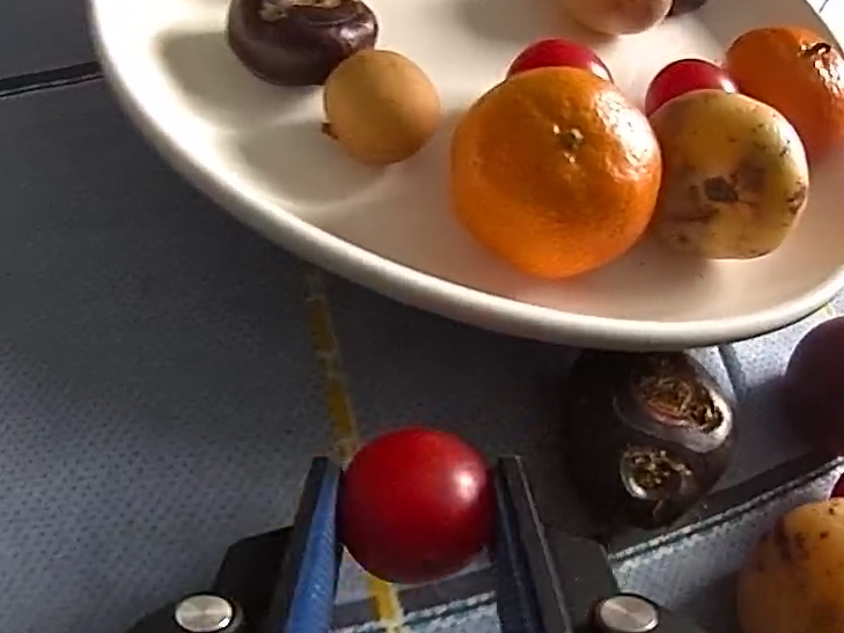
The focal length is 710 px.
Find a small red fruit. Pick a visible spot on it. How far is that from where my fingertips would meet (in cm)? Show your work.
Where the fingertips would meet: pixel (411, 492), depth ≈ 13.1 cm
Small red fruit: pixel (418, 505), depth ≈ 11.1 cm
Forward = object depth − fingertip depth = 11.1 − 13.1 = -2.0 cm
Right of the fingertips ≈ 0.1 cm
Down from the fingertips ≈ -0.3 cm
Total distance = √(forward² + right² + down²) = √((-2.0)² + 0.1² + (-0.3)²) = 2.0 cm
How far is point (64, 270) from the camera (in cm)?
16.0
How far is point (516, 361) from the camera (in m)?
0.170
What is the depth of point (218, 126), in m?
0.171
